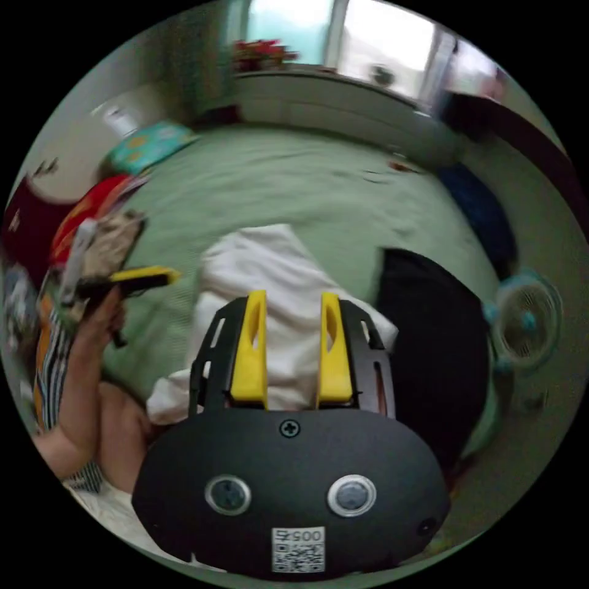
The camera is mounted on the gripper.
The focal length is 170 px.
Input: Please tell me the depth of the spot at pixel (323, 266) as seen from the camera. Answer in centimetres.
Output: 37.1 centimetres
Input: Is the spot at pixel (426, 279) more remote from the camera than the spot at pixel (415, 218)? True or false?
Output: False
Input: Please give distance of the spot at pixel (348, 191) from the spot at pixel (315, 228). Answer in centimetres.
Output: 25.7 centimetres
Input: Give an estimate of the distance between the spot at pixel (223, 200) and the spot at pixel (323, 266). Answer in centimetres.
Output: 36.3 centimetres
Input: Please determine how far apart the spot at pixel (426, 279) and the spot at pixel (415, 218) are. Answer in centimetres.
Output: 41.6 centimetres
